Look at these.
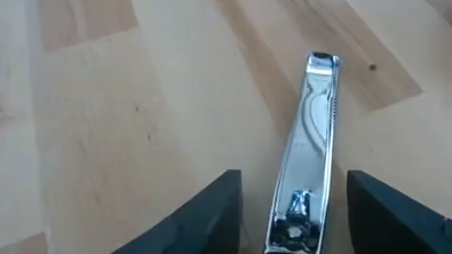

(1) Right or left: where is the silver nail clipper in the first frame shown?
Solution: right
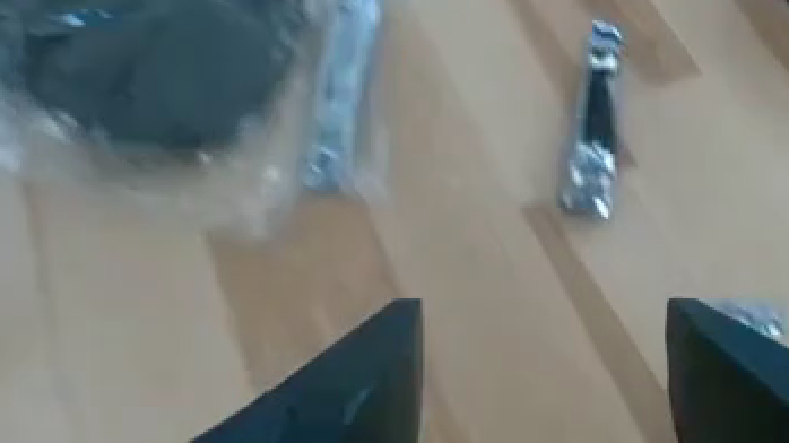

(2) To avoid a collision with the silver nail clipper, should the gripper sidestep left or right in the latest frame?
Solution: left
